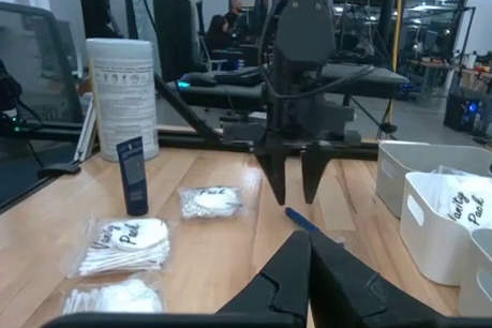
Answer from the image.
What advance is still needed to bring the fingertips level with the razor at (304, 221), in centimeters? 32.2
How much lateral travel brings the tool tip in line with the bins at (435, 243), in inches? right by 5.9
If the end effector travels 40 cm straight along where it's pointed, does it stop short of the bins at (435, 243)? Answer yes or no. no
